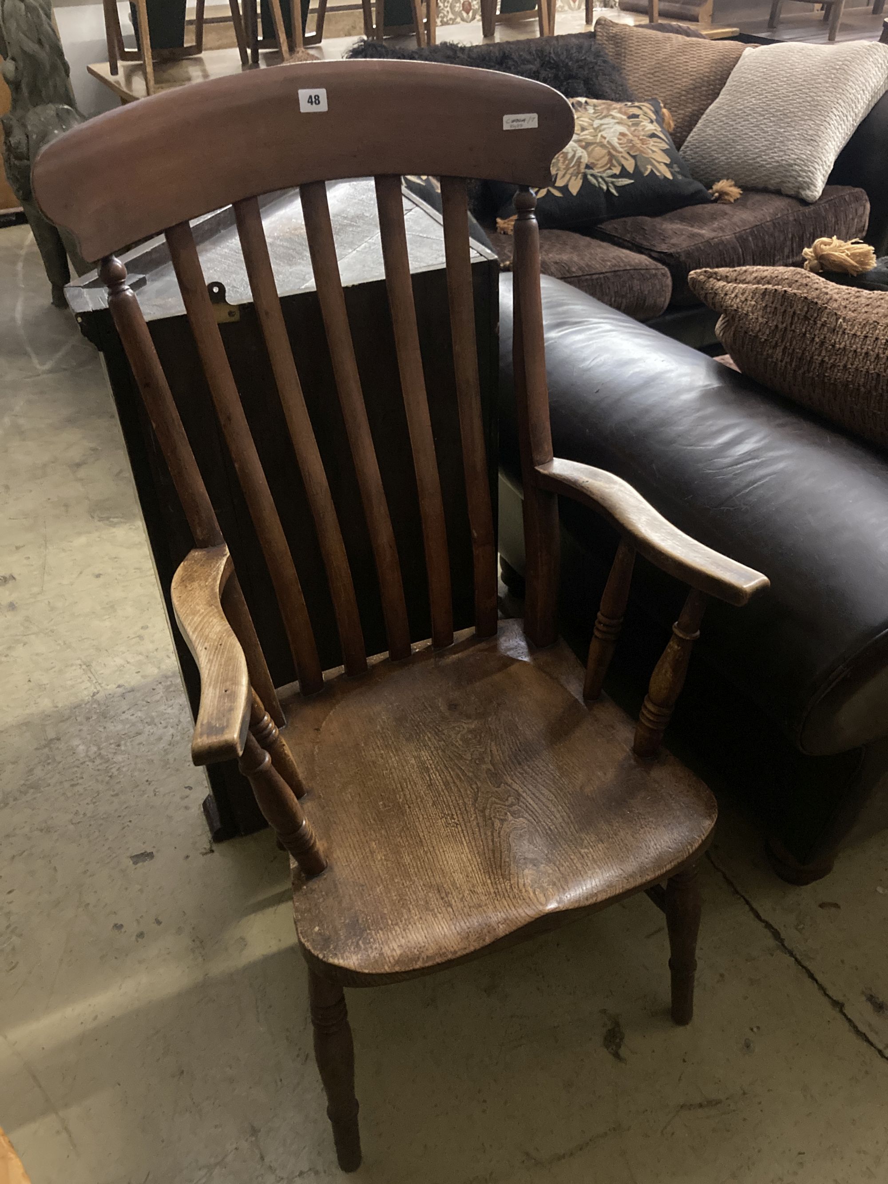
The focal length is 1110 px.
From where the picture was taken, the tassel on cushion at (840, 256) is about 1.42 metres away.
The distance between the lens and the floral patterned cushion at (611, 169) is 2.16 metres.
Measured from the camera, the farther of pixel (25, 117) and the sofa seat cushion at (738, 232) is pixel (25, 117).
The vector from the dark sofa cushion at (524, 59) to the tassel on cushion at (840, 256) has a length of 1.10 metres.
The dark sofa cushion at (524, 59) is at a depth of 2.24 metres.
